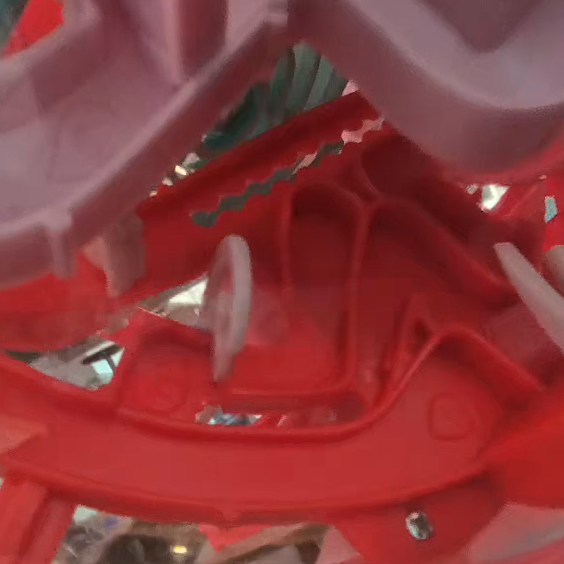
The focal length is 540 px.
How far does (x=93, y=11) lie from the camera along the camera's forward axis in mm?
49

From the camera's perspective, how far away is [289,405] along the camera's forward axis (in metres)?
0.06

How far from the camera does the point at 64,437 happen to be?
0.05 metres

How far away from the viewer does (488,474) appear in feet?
0.19

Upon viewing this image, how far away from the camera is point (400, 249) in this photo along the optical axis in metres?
0.07

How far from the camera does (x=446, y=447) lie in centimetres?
5.8

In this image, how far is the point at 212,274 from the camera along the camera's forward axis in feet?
0.20

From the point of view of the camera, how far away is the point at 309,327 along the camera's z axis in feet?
0.20

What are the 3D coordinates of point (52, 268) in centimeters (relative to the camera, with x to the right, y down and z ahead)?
(-2.0, -0.1, 4.7)

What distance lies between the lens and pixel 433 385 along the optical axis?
0.06m
